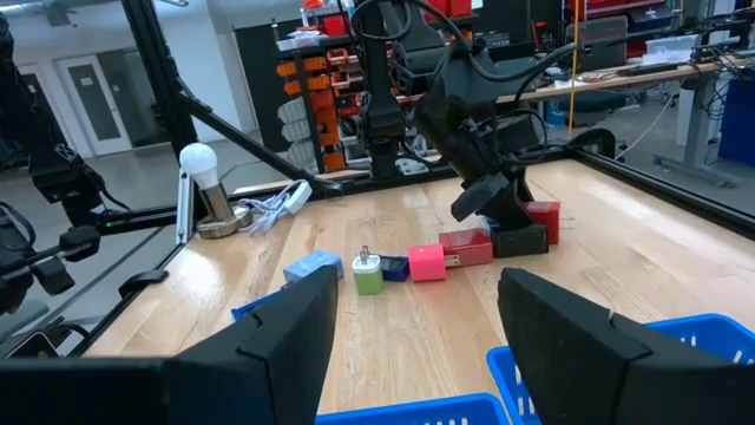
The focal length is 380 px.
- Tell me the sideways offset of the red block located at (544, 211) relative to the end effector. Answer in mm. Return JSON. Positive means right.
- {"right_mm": 181}
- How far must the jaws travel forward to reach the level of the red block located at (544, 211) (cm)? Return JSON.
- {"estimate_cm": 32.0}
